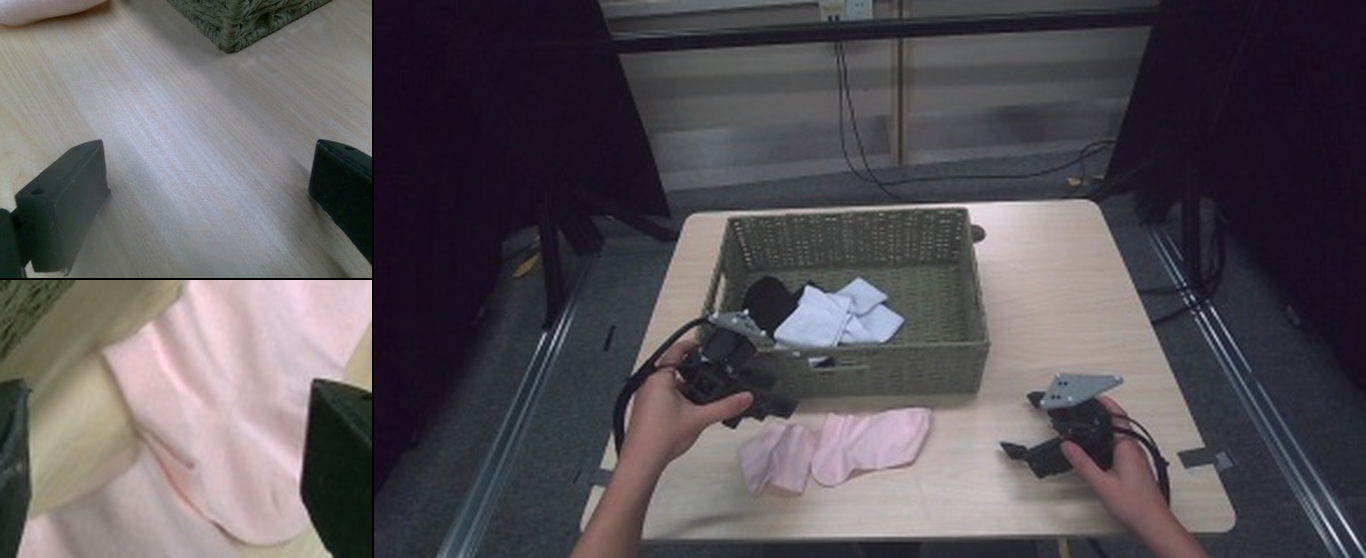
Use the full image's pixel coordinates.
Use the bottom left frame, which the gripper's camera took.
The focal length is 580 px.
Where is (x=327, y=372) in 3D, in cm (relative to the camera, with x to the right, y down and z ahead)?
(5.7, -1.9, 24.5)

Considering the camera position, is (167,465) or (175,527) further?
(167,465)

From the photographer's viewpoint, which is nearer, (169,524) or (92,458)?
(169,524)

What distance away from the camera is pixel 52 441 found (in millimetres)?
205

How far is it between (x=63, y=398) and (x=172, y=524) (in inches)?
2.43

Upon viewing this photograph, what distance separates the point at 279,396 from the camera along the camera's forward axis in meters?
0.234

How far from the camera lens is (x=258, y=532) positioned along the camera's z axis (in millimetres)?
224

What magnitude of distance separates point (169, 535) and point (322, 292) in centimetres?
13.2

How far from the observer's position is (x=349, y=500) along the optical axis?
0.090 meters

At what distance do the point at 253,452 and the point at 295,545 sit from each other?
38mm

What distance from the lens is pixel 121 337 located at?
22.2 centimetres

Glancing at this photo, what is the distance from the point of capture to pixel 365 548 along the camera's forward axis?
0.086 metres

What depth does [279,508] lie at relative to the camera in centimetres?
22.8

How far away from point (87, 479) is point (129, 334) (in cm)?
5.8

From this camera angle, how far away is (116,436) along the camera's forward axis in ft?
0.701

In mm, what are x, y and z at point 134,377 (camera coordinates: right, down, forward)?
(-20, -16, 220)
